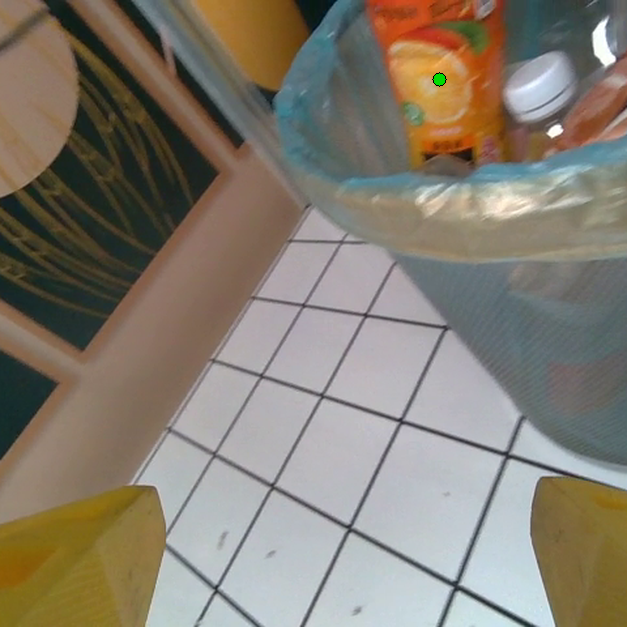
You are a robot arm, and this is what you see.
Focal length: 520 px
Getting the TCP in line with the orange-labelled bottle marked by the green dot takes 4.8 cm to the right and 6.5 cm up.
